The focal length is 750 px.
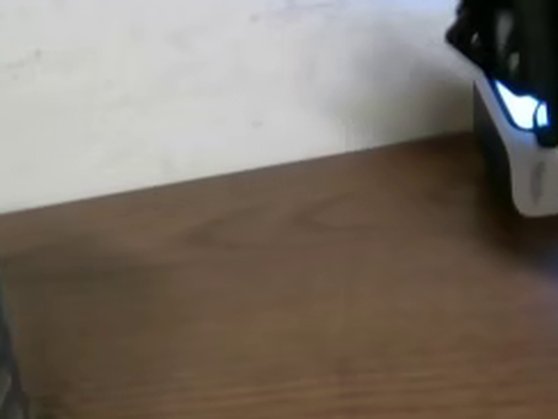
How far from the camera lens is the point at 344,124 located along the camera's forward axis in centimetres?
67.7

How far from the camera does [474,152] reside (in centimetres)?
66.1

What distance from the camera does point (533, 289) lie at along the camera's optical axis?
0.501 m

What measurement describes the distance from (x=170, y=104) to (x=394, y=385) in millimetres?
329

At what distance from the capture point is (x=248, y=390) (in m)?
0.456

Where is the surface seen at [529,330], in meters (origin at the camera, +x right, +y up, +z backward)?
(0.153, -0.075, -0.468)

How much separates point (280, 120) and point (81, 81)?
0.178m

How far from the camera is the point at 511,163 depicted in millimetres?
546

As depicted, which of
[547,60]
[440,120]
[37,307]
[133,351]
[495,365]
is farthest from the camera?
[440,120]

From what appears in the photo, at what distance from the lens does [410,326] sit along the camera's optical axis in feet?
1.595

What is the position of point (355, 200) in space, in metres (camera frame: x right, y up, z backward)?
(0.062, 0.008, -0.619)

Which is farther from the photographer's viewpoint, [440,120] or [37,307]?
[440,120]

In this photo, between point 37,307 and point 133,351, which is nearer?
point 133,351

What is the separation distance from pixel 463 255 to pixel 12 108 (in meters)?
0.398

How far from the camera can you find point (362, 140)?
0.687 m

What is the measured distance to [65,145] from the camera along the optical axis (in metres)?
0.662

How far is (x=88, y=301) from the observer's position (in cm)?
55.5

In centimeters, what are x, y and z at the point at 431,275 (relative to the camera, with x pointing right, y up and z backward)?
(10.5, -4.6, -52.6)

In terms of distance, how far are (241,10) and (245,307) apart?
25.3 centimetres

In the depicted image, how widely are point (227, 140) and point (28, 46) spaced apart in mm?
191

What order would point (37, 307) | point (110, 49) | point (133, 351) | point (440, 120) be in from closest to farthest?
point (133, 351)
point (37, 307)
point (110, 49)
point (440, 120)

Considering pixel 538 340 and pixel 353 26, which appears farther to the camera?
pixel 353 26

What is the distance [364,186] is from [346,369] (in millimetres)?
216
